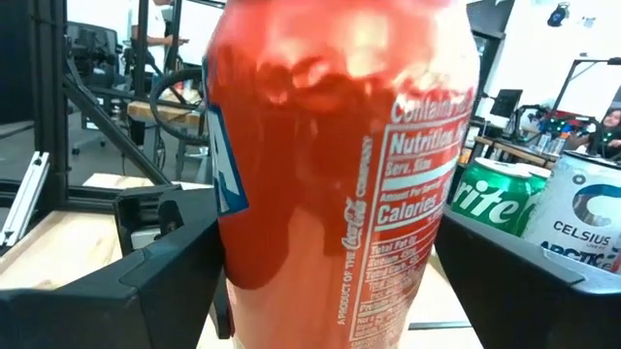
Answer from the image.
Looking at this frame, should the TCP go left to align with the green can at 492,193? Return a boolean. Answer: false
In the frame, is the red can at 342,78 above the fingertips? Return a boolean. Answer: True.
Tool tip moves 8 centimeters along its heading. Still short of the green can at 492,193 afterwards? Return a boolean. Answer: true
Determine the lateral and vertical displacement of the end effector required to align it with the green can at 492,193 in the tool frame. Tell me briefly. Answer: Go 17 centimeters right and 7 centimeters down.
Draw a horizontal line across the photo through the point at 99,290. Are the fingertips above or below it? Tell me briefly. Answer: The fingertips appear above the point at 99,290 in the photo.
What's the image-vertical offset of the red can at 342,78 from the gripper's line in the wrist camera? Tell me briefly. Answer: Around 5 centimeters up, I think.
